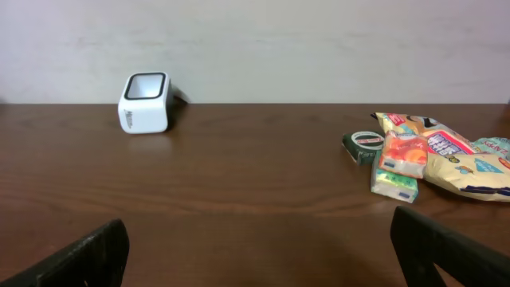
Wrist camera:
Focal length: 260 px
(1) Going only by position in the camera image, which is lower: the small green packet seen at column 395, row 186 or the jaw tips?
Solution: The jaw tips
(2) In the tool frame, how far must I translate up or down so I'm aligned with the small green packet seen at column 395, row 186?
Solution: 0.117 m down
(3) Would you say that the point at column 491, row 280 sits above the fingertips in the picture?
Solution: No
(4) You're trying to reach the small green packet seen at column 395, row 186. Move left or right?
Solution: right
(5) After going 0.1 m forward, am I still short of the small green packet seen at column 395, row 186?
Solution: Yes
